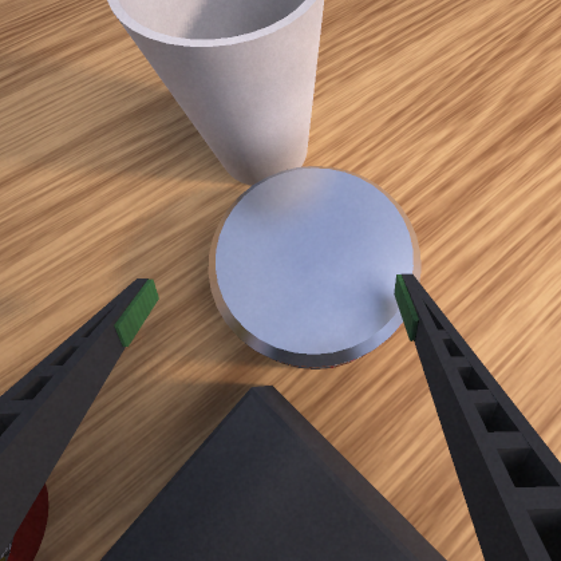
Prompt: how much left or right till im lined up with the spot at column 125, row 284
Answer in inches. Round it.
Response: Left by 3 in.

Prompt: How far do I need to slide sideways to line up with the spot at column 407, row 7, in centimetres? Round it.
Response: Right by 8 cm.

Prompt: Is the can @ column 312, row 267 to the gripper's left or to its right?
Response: Right.

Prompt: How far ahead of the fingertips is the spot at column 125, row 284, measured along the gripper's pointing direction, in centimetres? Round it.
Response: 4 cm.

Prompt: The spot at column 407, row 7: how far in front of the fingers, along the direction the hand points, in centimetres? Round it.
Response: 20 cm.

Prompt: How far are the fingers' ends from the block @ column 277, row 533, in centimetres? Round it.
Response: 7 cm.

